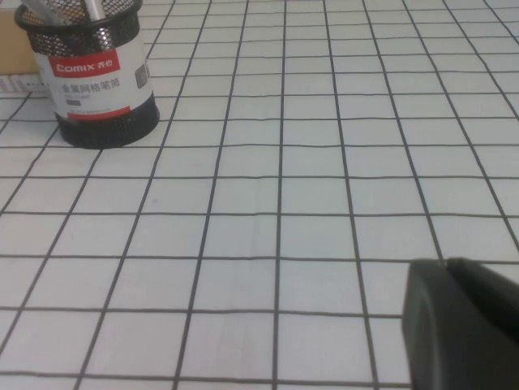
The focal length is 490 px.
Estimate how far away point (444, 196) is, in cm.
33.3
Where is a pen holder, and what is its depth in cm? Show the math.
Location: (96, 77)
Endpoints: (41, 77), (146, 62)
Apparent size = √((146 - 41)² + (77 - 62)²) = 106 px
Real size ≈ 7.7 cm
Distance from the camera = focal length · real size / apparent size = 490 · 7.7 / 106 = 35.6 cm
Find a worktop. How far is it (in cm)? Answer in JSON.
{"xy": [324, 203], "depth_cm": 33.3}
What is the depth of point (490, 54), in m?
0.483
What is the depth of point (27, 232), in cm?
32.6
